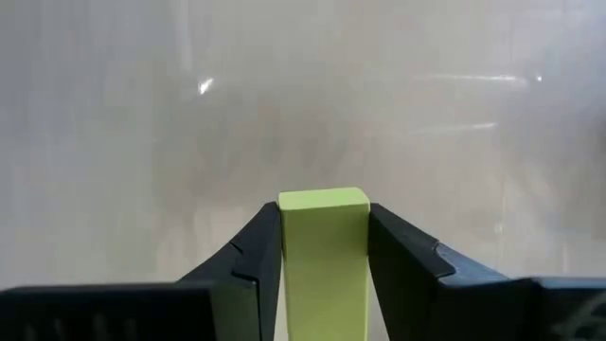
(1) What's the camera depth reading for the light green block at (324, 232)?
Solution: 96 millimetres
(2) Q: distance between the spot at (171, 261) and the light green block at (324, 232)?
Solution: 101 millimetres
(3) Is the spot at (354, 247) or is the spot at (507, 202) the farther one from the camera?
Solution: The spot at (507, 202)
(4) Tell me how far into the scene the spot at (166, 227) sits, measured from the camera.
Solution: 155 millimetres
(5) How far does the camera sit from the spot at (205, 65)?
Solution: 145 millimetres
(6) how about the spot at (463, 60), is it farther than 80 millimetres from the camera
Solution: Yes
(7) Camera distance of the spot at (171, 261)?
Solution: 158 millimetres
(8) Under 100 millimetres from the camera, the spot at (345, 154)?
Solution: No
